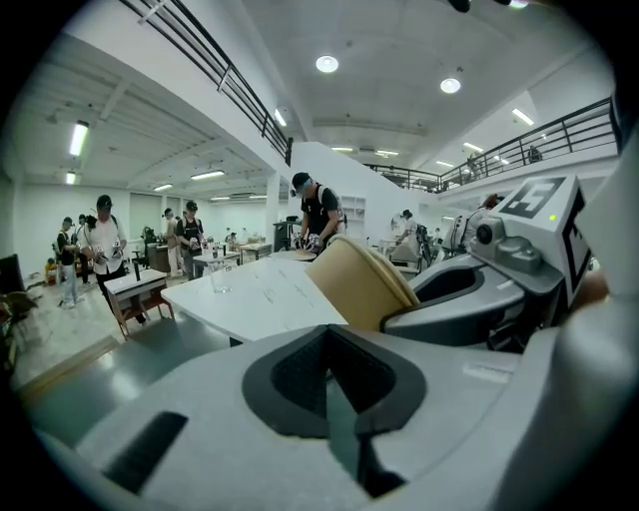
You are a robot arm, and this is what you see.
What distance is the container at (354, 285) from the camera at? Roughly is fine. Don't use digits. twelve centimetres
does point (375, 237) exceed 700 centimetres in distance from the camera no
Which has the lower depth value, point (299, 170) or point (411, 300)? point (411, 300)
